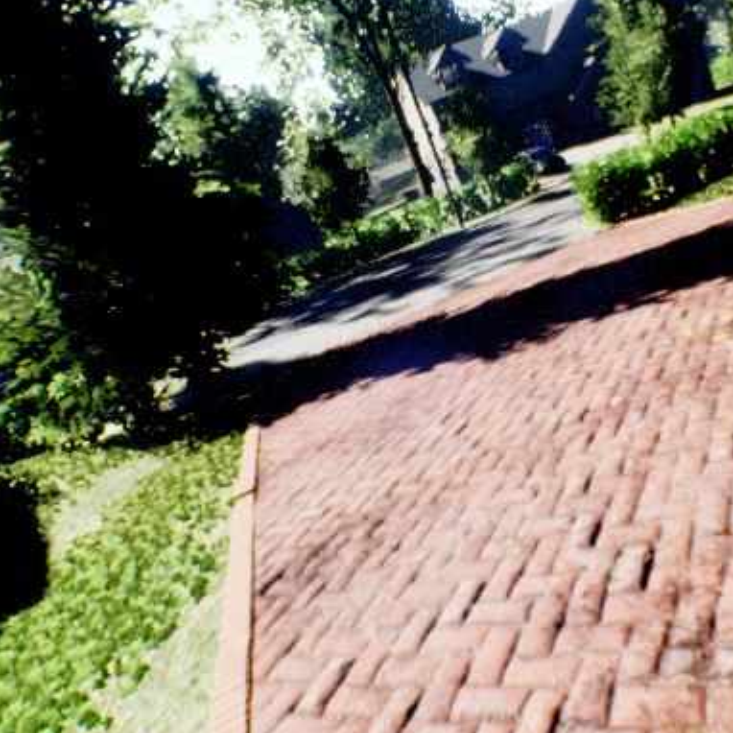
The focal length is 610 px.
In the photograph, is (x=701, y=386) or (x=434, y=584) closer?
(x=434, y=584)

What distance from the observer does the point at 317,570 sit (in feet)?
14.0

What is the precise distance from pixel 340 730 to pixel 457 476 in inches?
79.7

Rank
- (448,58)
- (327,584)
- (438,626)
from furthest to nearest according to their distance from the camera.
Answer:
1. (448,58)
2. (327,584)
3. (438,626)

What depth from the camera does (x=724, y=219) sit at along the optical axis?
930cm

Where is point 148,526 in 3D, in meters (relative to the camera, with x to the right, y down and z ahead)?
(-2.11, 1.54, 6.74)

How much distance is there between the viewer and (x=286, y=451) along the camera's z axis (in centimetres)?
727

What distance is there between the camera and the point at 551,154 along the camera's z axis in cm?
3558

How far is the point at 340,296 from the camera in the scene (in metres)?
23.9

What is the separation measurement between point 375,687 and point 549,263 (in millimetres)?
12301

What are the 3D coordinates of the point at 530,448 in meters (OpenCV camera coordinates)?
(1.23, 0.58, 4.51)

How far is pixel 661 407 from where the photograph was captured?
4.18 metres

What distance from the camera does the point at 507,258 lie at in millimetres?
17693

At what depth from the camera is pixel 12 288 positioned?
1133 centimetres

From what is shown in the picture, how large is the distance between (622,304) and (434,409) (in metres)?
2.73

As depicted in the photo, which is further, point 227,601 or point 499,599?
point 227,601

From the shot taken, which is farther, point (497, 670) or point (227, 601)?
point (227, 601)

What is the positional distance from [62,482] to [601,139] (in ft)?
138

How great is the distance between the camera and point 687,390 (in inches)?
167

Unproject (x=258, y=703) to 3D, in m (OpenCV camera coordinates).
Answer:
(-0.49, 1.61, 3.33)

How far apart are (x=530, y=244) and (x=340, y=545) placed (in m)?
15.6

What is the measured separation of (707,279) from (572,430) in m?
3.37

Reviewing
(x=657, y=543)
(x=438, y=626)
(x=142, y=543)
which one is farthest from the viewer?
(x=142, y=543)
